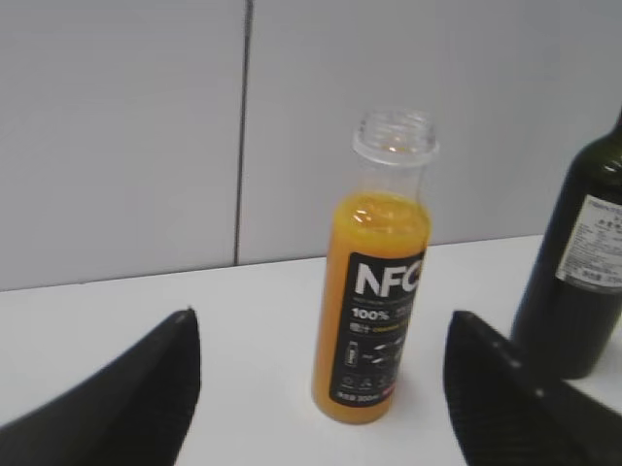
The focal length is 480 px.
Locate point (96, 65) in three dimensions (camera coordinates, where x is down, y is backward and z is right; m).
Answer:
(-0.101, -0.320, -0.142)

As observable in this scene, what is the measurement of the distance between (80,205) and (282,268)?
0.167 m

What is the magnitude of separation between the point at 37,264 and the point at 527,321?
1.195 ft

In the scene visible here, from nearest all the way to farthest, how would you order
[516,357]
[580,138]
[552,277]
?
1. [516,357]
2. [552,277]
3. [580,138]

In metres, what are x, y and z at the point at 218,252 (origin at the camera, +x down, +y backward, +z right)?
(0.031, -0.414, -0.081)

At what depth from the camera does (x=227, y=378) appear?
30.2 cm

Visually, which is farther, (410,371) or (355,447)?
(410,371)

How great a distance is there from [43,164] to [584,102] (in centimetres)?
48.1

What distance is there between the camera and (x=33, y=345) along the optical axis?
31.4 centimetres

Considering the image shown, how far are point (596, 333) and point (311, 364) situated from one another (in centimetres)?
18.6

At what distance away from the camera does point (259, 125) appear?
1.235 ft

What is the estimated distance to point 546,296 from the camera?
12.65 inches

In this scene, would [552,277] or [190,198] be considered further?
[190,198]

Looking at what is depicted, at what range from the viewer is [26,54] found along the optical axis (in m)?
0.305

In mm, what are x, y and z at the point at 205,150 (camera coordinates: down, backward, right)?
(-51, -371, -82)

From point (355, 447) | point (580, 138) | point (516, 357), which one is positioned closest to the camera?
point (516, 357)

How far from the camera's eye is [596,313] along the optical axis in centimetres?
30.5

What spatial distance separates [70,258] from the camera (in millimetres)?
375

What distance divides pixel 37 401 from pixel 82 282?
124 mm

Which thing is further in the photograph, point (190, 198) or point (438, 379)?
point (190, 198)

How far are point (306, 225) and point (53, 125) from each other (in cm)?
21.2

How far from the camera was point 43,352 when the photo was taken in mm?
308

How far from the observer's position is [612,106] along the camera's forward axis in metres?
0.489
